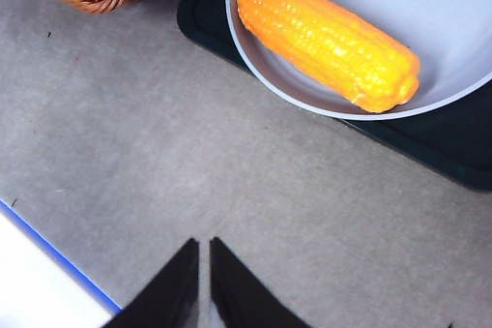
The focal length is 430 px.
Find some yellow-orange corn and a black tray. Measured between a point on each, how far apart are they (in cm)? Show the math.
Yellow-orange corn: at (339, 49), depth ≈ 26.3 cm
Black tray: at (457, 139), depth ≈ 27.0 cm
Gap across the image ≈ 9.2 cm
Depth gap = 27.0 − 26.3 = 0.7 cm
Straight-line distance = √(gap across the image² + depth gap²) = √(9.2² + 0.7²) = 9.2 cm
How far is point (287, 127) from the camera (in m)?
0.32
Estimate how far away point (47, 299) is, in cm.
36.8
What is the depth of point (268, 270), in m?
0.30
